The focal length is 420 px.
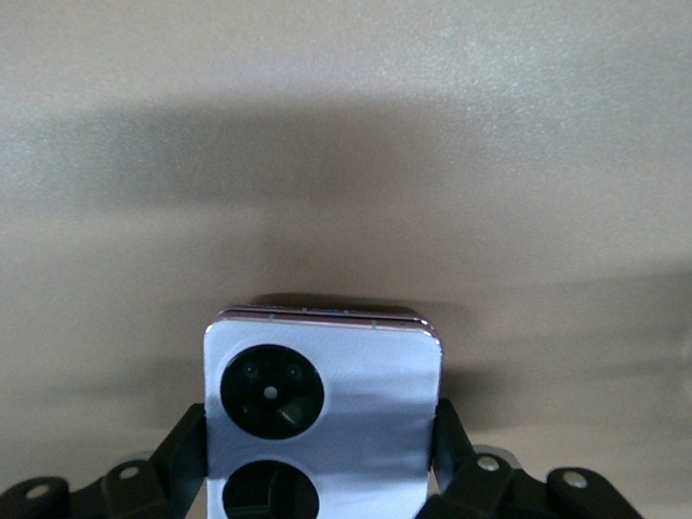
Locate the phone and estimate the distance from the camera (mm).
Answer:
(325, 395), 130 mm

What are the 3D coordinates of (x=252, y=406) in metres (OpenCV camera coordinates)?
(-0.030, 0.045, 0.130)

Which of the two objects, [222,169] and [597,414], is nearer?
[222,169]

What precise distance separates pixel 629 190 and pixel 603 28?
0.158ft

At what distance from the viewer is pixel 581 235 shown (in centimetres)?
13.5

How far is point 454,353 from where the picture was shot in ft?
0.491

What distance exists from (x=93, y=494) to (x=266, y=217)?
0.292 feet

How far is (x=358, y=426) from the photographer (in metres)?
0.131

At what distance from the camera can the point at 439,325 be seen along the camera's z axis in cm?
14.7

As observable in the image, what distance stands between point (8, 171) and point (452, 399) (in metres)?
0.173

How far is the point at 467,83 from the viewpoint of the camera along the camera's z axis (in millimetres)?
123

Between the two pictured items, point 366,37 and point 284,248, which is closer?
point 366,37

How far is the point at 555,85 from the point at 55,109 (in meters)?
0.153

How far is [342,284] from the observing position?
144mm

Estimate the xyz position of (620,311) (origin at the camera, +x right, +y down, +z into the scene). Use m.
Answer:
(0.093, 0.017, 0.142)

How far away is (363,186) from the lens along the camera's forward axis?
0.438ft

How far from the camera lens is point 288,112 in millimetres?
128
